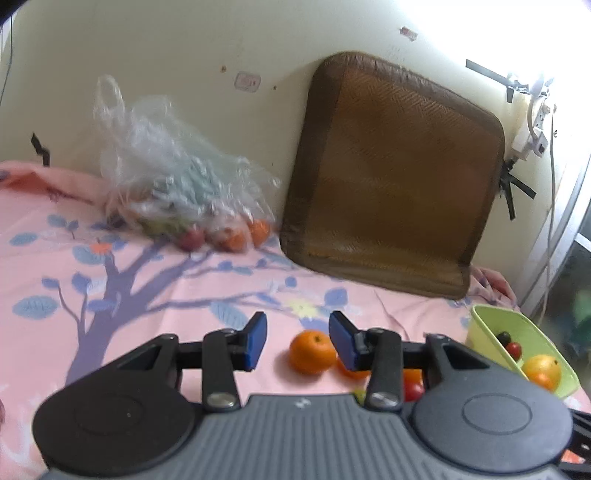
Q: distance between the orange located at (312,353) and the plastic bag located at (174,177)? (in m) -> 0.232
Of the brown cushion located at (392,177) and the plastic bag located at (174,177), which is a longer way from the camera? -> brown cushion
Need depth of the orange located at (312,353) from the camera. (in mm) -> 193
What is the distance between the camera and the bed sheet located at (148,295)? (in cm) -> 21.4
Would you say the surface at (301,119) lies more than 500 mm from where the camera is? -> No.
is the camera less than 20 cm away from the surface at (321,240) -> No.
